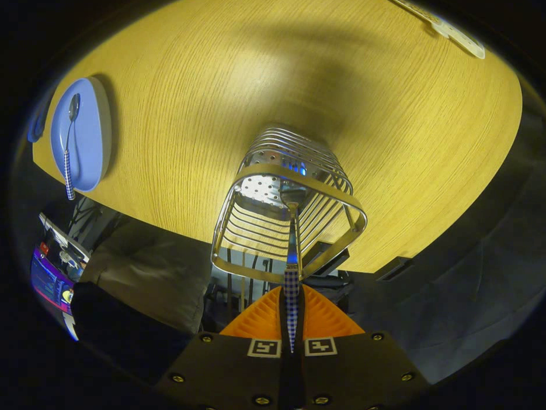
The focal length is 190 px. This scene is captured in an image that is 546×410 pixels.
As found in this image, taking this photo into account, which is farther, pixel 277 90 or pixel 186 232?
pixel 186 232

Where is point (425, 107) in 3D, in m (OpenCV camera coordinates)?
(0.133, -0.104, 0.108)

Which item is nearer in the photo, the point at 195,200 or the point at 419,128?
the point at 419,128

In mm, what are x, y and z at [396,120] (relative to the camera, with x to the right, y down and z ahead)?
(103, -85, 124)

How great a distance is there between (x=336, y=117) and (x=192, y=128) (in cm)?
12.5

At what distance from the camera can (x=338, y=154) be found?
0.16 m

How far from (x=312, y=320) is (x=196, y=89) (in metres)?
0.21

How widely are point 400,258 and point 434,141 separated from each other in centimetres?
24.3

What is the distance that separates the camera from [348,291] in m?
0.94

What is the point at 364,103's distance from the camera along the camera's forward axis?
0.392 feet

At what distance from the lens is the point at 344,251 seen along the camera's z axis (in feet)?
0.82

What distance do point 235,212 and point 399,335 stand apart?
883mm

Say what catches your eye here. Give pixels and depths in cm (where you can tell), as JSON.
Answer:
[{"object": "lit screen", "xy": [52, 283]}, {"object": "wooden table", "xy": [383, 123], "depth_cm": 12.8}, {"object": "blue plate", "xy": [90, 134]}, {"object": "spoon", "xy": [74, 108]}, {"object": "dark padded seat", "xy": [149, 274], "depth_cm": 33.0}, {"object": "wire cutlery holder", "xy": [243, 204]}]

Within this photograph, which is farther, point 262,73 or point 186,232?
point 186,232

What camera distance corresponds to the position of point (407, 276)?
60.4 centimetres

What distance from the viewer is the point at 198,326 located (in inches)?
13.41

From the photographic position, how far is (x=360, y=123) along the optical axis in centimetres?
13.2

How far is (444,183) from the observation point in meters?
0.16
